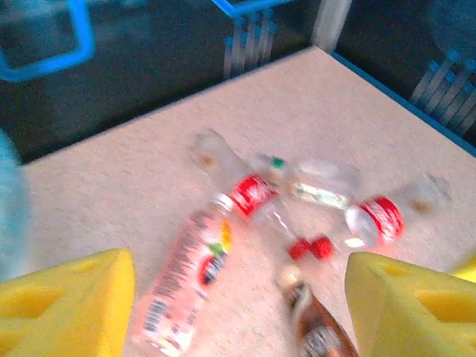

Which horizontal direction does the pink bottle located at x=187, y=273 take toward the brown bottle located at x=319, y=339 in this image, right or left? Right
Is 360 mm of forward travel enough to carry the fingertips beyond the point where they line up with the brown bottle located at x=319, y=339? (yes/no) Yes
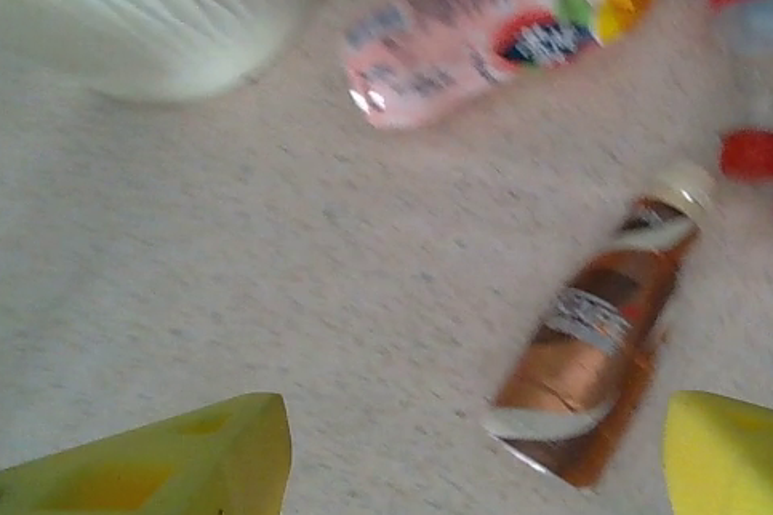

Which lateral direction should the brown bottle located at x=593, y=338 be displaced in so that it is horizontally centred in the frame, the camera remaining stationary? Left
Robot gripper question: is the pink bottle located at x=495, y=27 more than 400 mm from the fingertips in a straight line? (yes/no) No
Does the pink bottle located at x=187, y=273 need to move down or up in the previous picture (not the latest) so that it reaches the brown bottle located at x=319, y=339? Down
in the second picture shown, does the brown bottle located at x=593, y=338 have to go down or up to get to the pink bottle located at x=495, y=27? Up
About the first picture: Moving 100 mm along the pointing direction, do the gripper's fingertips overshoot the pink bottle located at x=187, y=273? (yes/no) No
